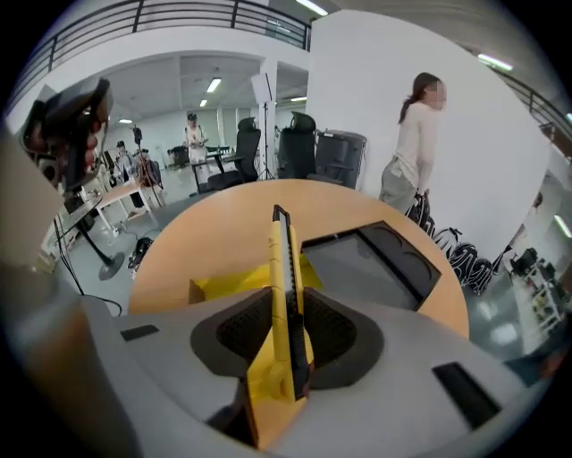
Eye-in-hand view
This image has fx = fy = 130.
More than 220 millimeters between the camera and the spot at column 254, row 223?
yes
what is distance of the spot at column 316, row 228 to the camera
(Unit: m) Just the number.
0.440
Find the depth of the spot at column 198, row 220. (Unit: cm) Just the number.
41.0
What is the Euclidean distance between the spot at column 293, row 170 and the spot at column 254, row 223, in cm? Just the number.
88.3
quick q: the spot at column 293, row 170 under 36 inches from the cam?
no
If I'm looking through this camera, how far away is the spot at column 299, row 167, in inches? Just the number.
47.2
